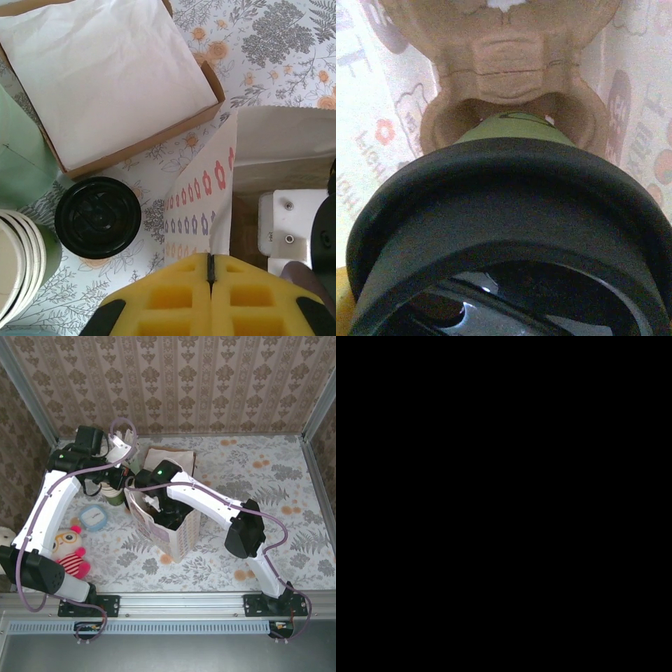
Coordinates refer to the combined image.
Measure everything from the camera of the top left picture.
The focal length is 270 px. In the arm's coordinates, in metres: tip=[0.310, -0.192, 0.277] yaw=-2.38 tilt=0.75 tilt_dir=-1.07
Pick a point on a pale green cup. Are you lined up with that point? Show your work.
Pale green cup: at (7, 161)
Spot straight below the gripper: (161, 250)
Error right in the image ≈ -0.131 m
Error up in the image ≈ 0.071 m
Image right, in the arm's axes = (cos(yaw), sin(yaw)) = (cos(-2.38), sin(-2.38)) = (-0.724, -0.690)
Image up, in the arm's axes = (-sin(yaw), cos(yaw)) = (0.690, -0.724)
Move = error right × image right + error up × image up = -0.131 × (-0.724, -0.690) + 0.071 × (0.690, -0.724) = (0.144, 0.039) m
New position = tip + move = (0.310, -0.192) + (0.144, 0.039) = (0.454, -0.153) m
Distance to move = √(0.144² + 0.039²) = 0.149 m
Lined up (within 0.02 m)? 0.149 ≥ 0.02, so no
